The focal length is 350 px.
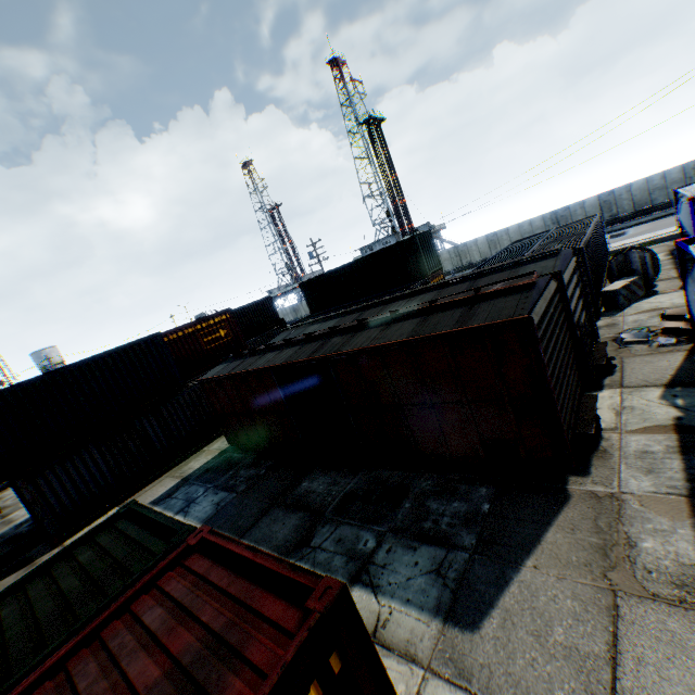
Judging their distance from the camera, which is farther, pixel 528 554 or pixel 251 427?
pixel 251 427

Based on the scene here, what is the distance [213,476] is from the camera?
13562 millimetres

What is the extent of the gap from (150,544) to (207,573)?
5.28 ft

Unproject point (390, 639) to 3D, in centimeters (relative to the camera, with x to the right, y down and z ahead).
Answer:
(66, 448, 534)

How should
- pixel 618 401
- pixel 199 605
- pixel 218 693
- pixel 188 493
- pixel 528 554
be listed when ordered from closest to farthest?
pixel 218 693
pixel 199 605
pixel 528 554
pixel 618 401
pixel 188 493

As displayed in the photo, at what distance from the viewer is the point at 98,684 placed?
3008 mm

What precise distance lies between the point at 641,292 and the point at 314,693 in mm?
18025

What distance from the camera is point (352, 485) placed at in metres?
9.49

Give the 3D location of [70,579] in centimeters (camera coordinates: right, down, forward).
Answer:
(-382, 319, 478)

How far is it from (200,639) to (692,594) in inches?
233

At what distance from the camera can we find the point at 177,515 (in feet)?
38.2

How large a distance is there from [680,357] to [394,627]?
32.9ft

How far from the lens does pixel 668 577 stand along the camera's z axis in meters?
4.74

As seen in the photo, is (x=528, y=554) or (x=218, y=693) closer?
(x=218, y=693)

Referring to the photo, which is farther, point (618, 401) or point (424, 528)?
point (618, 401)

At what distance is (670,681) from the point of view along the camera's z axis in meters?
3.82

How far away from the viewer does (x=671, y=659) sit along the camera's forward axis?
397 cm

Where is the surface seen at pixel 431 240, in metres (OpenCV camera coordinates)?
(6.06, -7.70, 25.02)

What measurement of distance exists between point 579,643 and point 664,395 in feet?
21.2

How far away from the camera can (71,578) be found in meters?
4.80

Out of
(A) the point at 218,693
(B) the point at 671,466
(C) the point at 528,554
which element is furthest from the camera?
(B) the point at 671,466

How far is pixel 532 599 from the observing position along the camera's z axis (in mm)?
5109

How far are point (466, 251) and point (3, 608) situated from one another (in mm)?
46243
